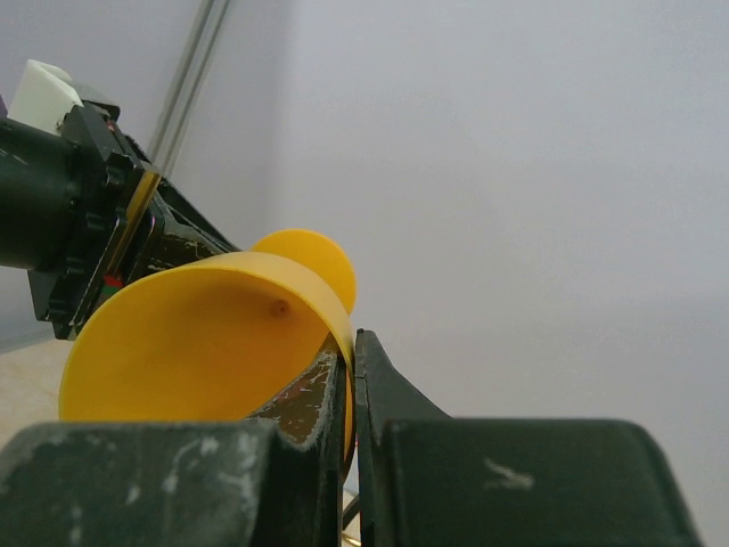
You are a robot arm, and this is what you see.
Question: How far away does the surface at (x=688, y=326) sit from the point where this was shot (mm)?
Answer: 546 mm

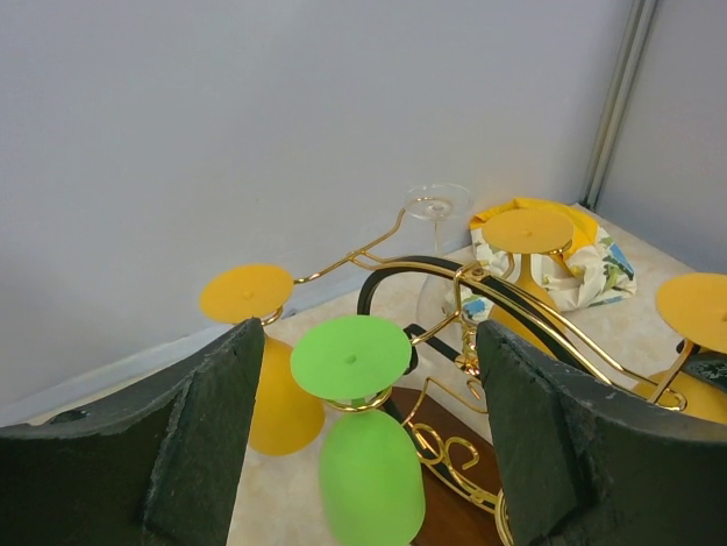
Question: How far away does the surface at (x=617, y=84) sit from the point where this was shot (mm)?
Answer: 778 mm

